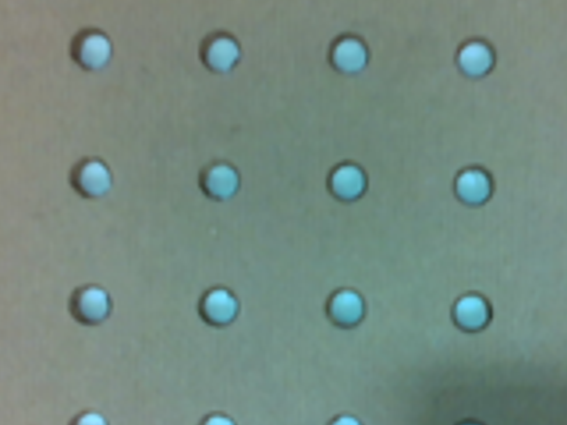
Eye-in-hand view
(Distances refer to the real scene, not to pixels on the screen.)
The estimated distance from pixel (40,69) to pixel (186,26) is 2.9 cm.
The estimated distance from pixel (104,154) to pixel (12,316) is 3.6 cm.
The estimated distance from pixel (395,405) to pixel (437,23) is 7.5 cm.
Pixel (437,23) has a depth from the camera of 21.2 cm.
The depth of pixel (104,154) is 21.6 cm.
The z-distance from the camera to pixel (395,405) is 20.8 cm.
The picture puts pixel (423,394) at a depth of 20.8 cm.
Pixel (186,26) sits 21.6 cm from the camera.
